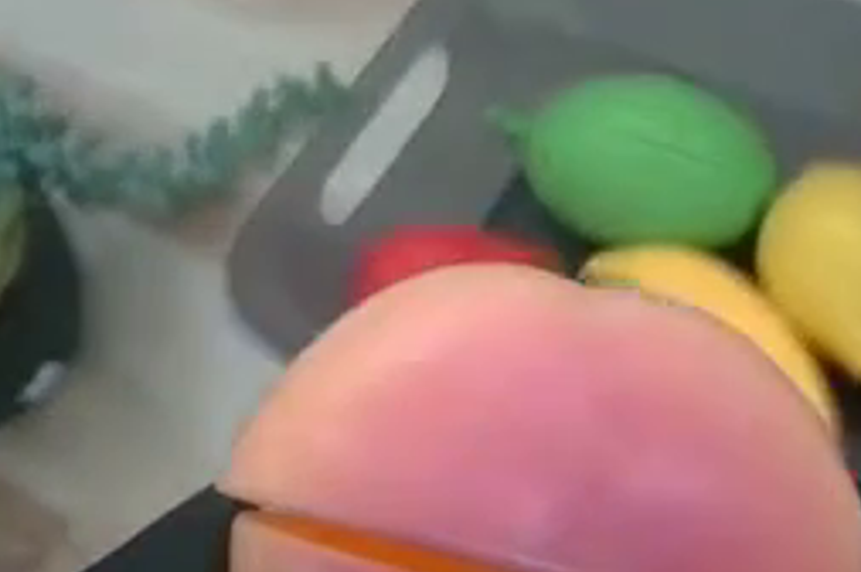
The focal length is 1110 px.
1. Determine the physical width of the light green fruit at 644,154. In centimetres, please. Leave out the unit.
4.4
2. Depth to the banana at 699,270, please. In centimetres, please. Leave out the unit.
28.8
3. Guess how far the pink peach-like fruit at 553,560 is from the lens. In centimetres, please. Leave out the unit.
7.7
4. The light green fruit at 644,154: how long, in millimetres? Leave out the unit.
67
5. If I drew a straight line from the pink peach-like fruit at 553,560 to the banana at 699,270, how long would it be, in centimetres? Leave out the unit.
22.2
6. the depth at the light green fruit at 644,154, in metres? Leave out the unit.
0.293
